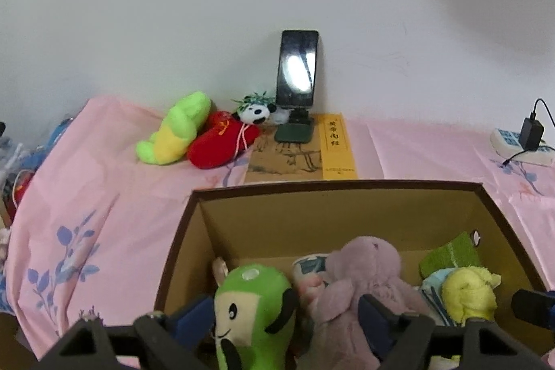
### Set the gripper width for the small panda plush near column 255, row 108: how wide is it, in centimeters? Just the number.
8.1

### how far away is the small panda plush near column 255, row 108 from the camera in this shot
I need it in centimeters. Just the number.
52.1

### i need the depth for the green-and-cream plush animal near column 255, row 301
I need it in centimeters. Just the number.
23.0

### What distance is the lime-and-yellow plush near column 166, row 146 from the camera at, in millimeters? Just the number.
492

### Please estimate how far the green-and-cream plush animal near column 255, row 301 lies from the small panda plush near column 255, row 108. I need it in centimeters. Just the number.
40.3

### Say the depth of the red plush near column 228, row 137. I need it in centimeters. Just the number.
51.0

